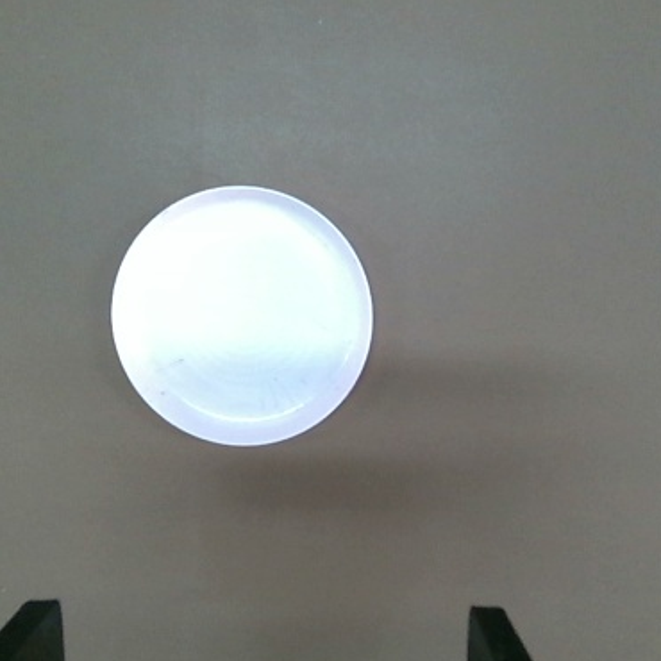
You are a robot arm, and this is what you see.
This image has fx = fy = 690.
**Question:** Estimate the vertical offset, in the gripper frame, from the end-effector axis to the white plate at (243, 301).
(A) up: 0.071 meters (B) down: 0.071 meters
**Answer:** (A) up: 0.071 meters

**Question:** My fingers vs the white plate: how far apart, left to right?
(A) right: 0.039 meters (B) left: 0.039 meters
**Answer:** (B) left: 0.039 meters

**Question:** What's the remaining forward stroke to the white plate?
(A) 0.348 meters (B) 0.159 meters (C) 0.033 meters (D) 0.073 meters
**Answer:** (A) 0.348 meters

